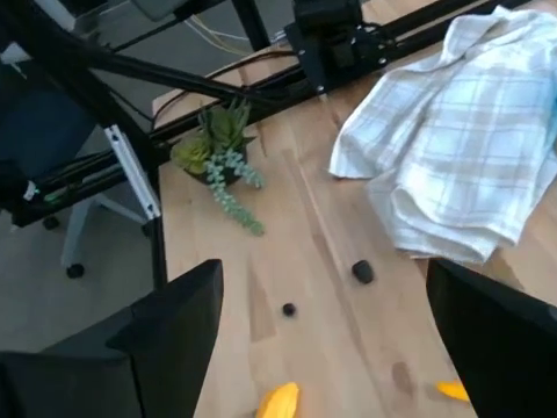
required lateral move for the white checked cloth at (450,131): right
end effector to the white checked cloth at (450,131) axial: 39.7 centimetres
